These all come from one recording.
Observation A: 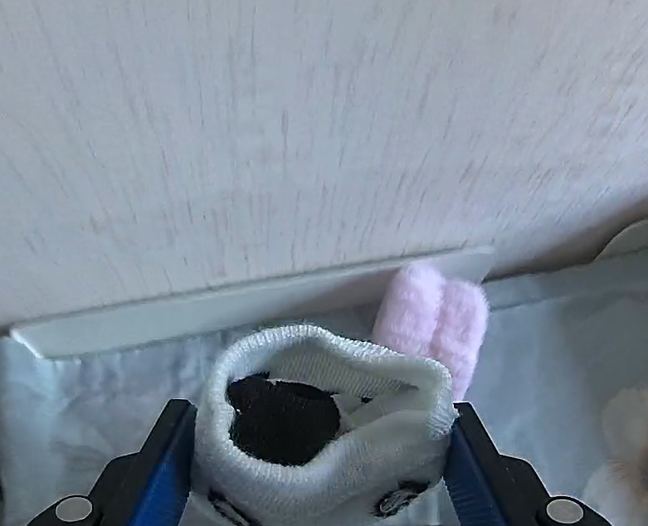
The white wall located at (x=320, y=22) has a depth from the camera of 5.9 inches.
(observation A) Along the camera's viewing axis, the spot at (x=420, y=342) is 9.8 inches out.
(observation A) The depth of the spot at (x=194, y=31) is 5.6 inches.
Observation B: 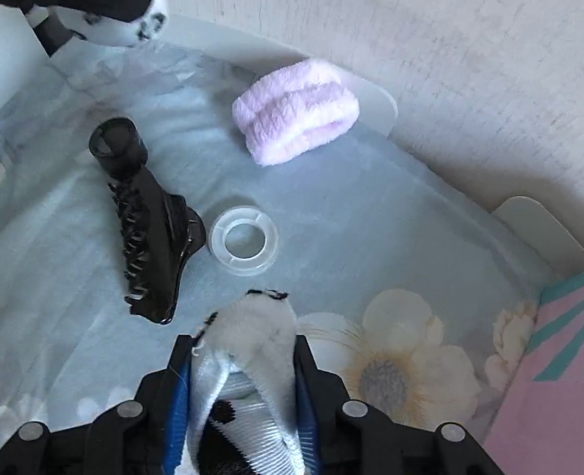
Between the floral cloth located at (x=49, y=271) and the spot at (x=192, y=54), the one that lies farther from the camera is the spot at (x=192, y=54).
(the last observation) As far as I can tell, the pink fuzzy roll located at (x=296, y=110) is 7.6 inches from the camera.
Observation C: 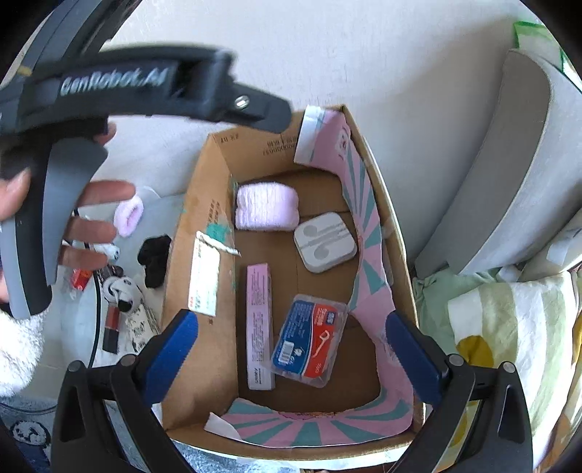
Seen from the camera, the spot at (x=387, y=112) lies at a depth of 9.3 inches.
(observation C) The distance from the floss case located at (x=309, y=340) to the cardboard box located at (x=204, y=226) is 5.8 inches.
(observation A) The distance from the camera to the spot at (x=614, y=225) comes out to 11.8 inches.
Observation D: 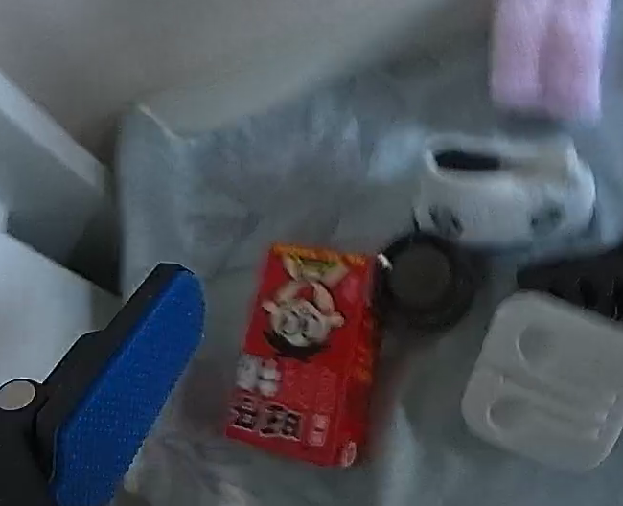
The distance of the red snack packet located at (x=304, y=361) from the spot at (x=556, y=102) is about 6.3 inches.
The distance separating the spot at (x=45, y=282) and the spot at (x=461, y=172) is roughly 9.3 inches.
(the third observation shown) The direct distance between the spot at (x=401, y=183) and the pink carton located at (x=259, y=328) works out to 13.0 inches.
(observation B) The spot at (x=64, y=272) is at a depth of 7.0 inches.
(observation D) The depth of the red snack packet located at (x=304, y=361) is 9.6 inches.
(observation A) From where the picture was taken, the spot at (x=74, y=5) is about 4.8 inches away.
